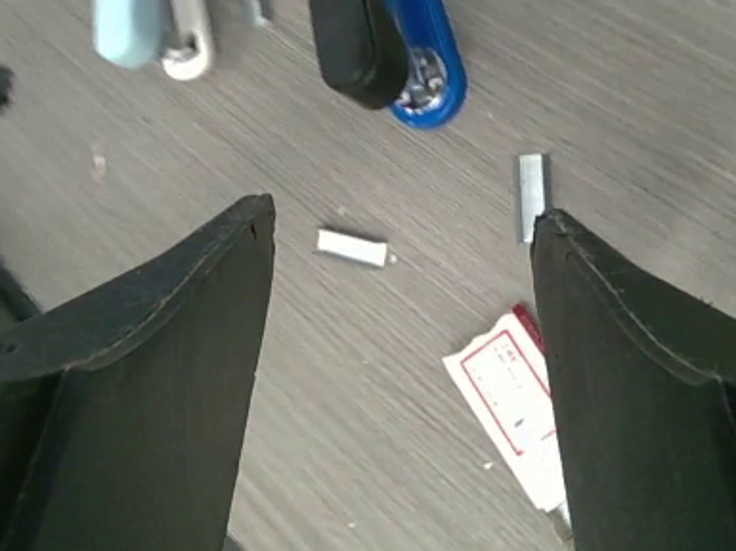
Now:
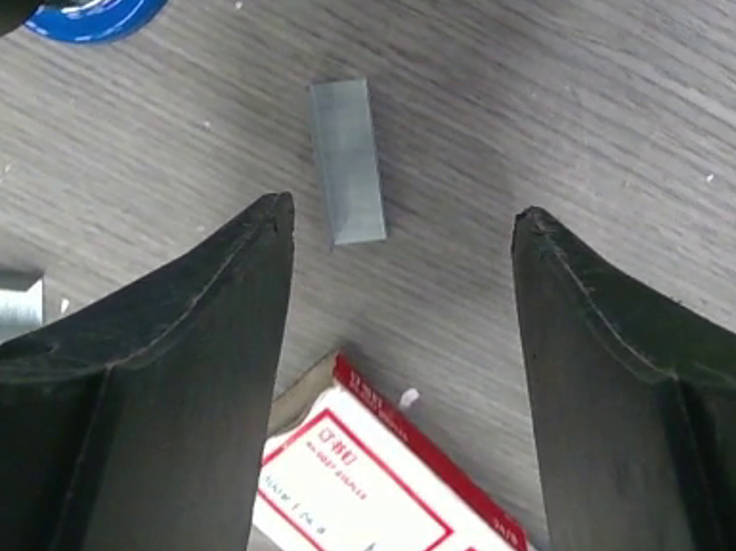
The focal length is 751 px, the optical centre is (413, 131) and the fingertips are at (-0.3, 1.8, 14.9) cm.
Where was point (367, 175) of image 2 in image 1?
[538, 205]
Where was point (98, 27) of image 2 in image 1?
[427, 121]
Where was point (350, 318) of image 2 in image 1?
[526, 284]
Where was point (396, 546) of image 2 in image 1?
[535, 424]
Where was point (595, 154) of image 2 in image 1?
[668, 205]
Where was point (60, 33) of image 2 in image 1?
[411, 123]
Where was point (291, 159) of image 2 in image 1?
[506, 193]
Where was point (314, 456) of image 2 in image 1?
[496, 355]
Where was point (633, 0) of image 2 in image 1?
[689, 119]
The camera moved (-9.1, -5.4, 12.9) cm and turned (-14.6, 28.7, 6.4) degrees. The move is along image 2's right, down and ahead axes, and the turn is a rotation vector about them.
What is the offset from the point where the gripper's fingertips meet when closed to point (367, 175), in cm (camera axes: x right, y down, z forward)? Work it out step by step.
Same point in image 1: (538, 205)
Lens distortion: small
Without the rotation = (538, 205) rotated by (14.6, -28.7, -6.4) degrees = (145, 15)
Shift in x = 145 - 367 = -222 px
Pixels from centre = 145 - 413 = -268 px
Depth = (focal length · move right - pixels from centre · move ahead) / shift = (751 · (-9.1) - (-268) · 12.9) / (-222) = (-6834.1 - (-3457.2)) / (-222) = -3376.9 / (-222) = 15.2 cm
Right of the camera = (x - centre x) · depth / focal length = (367 - 413) · 15.2 / 751 = -0.9 cm
Down from the camera = (y - centre y) · depth / focal length = (175 - 131) · 15.2 / 751 = 0.9 cm
Offset = (right, down, depth) - fingertips = (-0.9, 0.9, 15.2) - (-0.3, 1.8, 14.9) = (-0.6, -0.9, 0.3) cm
Between the fingers? maybe
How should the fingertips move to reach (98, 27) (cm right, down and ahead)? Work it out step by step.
Same point in image 1: (427, 121)
Lens distortion: small
Without the rotation = (427, 121) rotated by (14.6, -28.7, -6.4) degrees = (-3, -72)
Shift in x = -3 - 98 = -101 px
Pixels from centre = -3 - 413 = -416 px
Depth = (focal length · move right - pixels from centre · move ahead) / shift = (751 · (-9.1) - (-416) · 12.9) / (-101) = (-6834.1 - (-5366.4)) / (-101) = -1467.7 / (-101) = 14.5 cm
Right of the camera = (x - centre x) · depth / focal length = (98 - 413) · 14.5 / 751 = -6.1 cm
Down from the camera = (y - centre y) · depth / focal length = (27 - 131) · 14.5 / 751 = -2.0 cm
Offset = (right, down, depth) - fingertips = (-6.1, -2.0, 14.5) - (-0.3, 1.8, 14.9) = (-5.8, -3.8, -0.4) cm
Between the fingers? no
